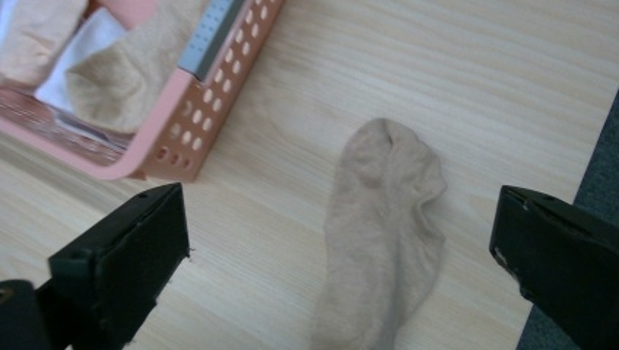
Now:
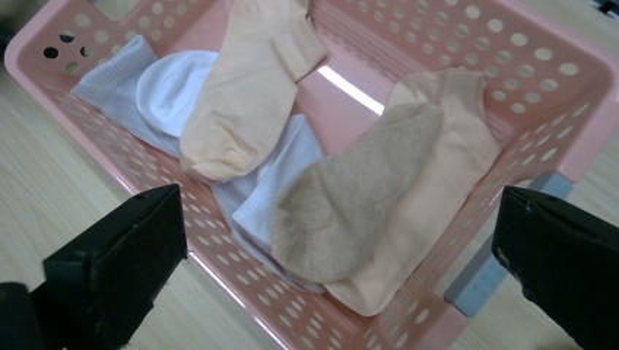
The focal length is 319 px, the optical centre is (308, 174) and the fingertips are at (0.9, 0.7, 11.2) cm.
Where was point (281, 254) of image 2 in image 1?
[82, 112]
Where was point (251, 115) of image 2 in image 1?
[50, 17]
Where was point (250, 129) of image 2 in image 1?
[47, 26]
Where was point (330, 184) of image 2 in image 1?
[130, 52]
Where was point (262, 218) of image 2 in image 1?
[64, 91]
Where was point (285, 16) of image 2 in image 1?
out of view
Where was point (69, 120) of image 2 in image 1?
out of view
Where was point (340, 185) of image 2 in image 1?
[137, 49]
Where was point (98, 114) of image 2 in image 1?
out of view
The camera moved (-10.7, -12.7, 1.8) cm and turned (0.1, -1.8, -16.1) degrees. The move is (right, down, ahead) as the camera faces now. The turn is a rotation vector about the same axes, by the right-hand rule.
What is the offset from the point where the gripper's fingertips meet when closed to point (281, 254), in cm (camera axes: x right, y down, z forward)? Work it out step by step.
In image 1: (82, 112)
Lens distortion: small
Without the rotation = (82, 112) rotated by (-0.1, 1.8, 16.1) degrees = (122, 56)
Disparity in y = 56 − 254 = -198 px
Pixels from centre = 56 − 174 = -118 px
Depth = (focal length × move down − pixels from centre × move ahead) ÷ disparity = (319 × (-12.7) − (-118) × 1.8) ÷ (-198) = (-4051.3 − (-212.4)) ÷ (-198) = -3838.9 ÷ (-198) = 19.4 cm
Right of the camera = (x − centre x) × depth ÷ focal length = (281 − 308) × 19.4 ÷ 319 = -1.6 cm
Down from the camera = (y − centre y) × depth ÷ focal length = (254 − 174) × 19.4 ÷ 319 = 4.9 cm
Offset = (right, down, depth) − fingertips = (-1.6, 4.9, 19.4) − (0.9, 0.7, 11.2) = (-2.5, 4.2, 8.2) cm
Is that point where the fingertips would close? no
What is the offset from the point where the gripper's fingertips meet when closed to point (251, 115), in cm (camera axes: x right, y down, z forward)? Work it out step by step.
In image 1: (50, 17)
Lens distortion: small
Without the rotation = (50, 17) rotated by (-0.1, 1.8, 16.1) degrees = (118, -41)
Disparity in y = -41 − 115 = -156 px
Pixels from centre = -41 − 174 = -215 px
Depth = (focal length × move down − pixels from centre × move ahead) ÷ disparity = (319 × (-12.7) − (-215) × 1.8) ÷ (-156) = (-4051.3 − (-387)) ÷ (-156) = -3664.3 ÷ (-156) = 23.5 cm
Right of the camera = (x − centre x) × depth ÷ focal length = (251 − 308) × 23.5 ÷ 319 = -4.2 cm
Down from the camera = (y − centre y) × depth ÷ focal length = (115 − 174) × 23.5 ÷ 319 = -4.3 cm
Offset = (right, down, depth) − fingertips = (-4.2, -4.3, 23.5) − (0.9, 0.7, 11.2) = (-5.1, -5.0, 12.3) cm
Is that point where the fingertips would close? no
